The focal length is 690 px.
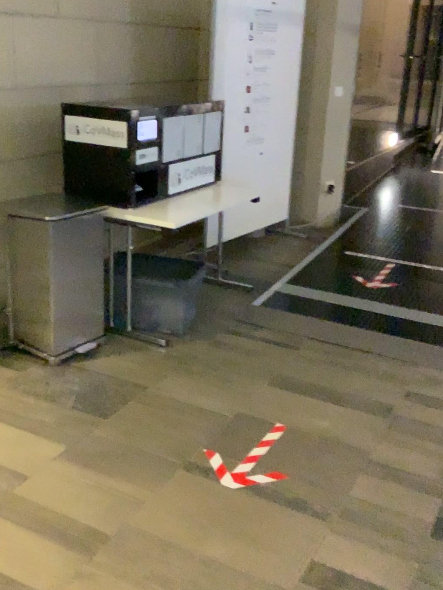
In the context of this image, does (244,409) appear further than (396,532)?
Yes

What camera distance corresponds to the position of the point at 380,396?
329 cm

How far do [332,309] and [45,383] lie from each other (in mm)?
1816

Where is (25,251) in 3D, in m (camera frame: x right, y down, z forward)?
(-0.96, -0.21, 3.38)

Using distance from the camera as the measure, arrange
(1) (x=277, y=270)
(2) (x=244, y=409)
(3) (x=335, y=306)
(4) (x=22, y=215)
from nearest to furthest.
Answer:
(2) (x=244, y=409)
(4) (x=22, y=215)
(3) (x=335, y=306)
(1) (x=277, y=270)

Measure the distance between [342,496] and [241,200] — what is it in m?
2.76

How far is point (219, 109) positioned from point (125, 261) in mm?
1260

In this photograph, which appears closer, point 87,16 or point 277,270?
point 87,16

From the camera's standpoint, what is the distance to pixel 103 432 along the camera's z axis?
2.88 m

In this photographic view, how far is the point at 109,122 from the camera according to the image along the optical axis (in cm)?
361

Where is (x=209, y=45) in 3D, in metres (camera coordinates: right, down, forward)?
(-0.08, -1.75, 4.77)

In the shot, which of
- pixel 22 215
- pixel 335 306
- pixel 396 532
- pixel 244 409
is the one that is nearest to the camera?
pixel 396 532

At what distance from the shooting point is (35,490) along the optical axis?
8.17 feet

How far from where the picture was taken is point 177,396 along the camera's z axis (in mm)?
3209

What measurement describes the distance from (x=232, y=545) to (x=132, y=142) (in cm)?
210

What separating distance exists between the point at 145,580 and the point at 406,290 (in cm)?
302

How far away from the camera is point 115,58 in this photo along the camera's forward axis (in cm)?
465

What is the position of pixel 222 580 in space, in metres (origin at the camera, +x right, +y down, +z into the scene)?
(0.00, 0.87, 2.14)

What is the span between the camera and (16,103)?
384cm

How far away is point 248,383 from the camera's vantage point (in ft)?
11.0

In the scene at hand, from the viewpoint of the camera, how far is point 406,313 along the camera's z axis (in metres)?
4.24

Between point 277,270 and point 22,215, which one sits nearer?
point 22,215

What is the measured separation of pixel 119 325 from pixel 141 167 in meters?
0.90
